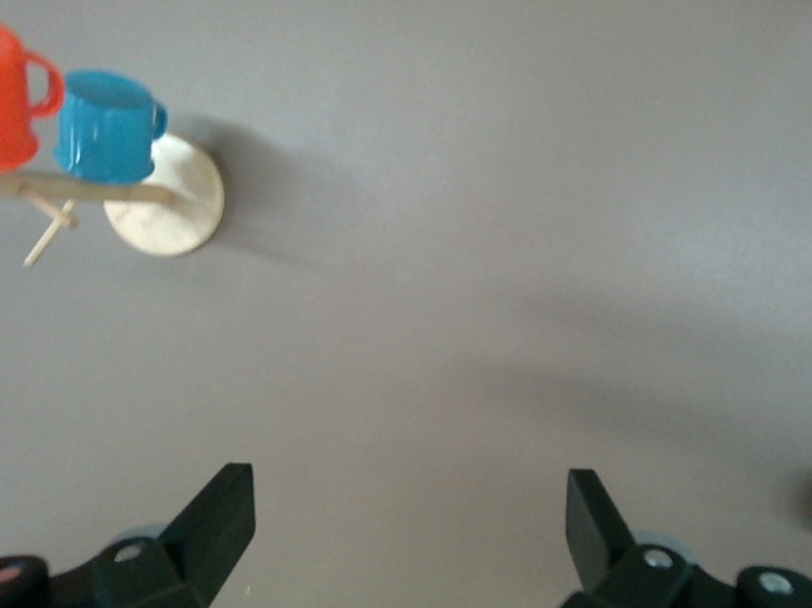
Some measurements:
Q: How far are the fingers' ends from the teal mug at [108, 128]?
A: 0.42 m.
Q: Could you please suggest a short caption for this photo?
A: Mugs by a wooden stand
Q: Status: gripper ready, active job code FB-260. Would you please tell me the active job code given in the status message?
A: The active job code is FB-260.
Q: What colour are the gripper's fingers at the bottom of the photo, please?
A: Black
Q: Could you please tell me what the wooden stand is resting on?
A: The wooden stand is resting on a plain grey surface.
